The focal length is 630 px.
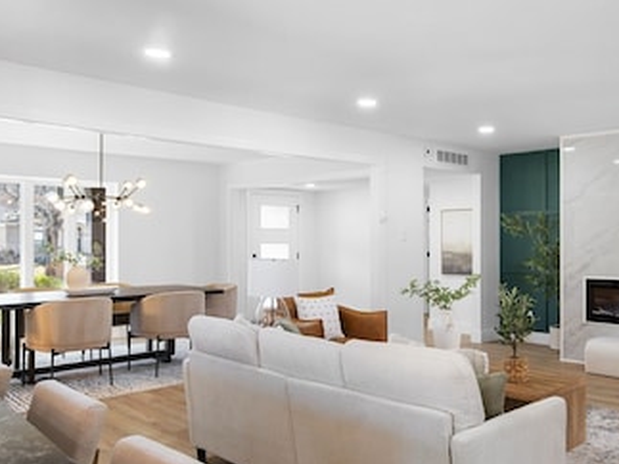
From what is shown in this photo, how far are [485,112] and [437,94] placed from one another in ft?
2.76

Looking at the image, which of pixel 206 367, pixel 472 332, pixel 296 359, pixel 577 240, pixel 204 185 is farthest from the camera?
pixel 204 185

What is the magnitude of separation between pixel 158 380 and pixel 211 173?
4.52 metres

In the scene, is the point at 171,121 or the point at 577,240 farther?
the point at 577,240

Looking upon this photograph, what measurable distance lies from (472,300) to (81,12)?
20.5ft

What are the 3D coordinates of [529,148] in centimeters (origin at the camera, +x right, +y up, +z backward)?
(286, 109, -781)

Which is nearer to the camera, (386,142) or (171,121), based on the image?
(171,121)

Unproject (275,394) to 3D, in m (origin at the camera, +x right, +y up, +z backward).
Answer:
(-0.15, -0.81, -3.22)

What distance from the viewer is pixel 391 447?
2.55 m

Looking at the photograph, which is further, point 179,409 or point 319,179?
point 319,179

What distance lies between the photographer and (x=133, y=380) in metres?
6.47

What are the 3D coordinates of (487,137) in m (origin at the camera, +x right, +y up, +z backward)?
(2.07, 1.10, -7.03)

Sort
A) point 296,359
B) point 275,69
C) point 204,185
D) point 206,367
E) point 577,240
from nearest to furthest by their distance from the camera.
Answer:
point 296,359 → point 206,367 → point 275,69 → point 577,240 → point 204,185

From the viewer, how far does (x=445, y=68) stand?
427 centimetres

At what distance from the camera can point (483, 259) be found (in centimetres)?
829

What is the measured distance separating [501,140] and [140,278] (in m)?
5.49

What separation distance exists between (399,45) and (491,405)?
2.24 meters

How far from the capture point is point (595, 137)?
640 centimetres

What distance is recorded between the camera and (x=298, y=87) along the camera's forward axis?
16.4 ft

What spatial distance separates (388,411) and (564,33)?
2.36 m

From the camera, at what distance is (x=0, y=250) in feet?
28.4

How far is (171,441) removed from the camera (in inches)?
175

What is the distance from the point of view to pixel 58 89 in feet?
15.8
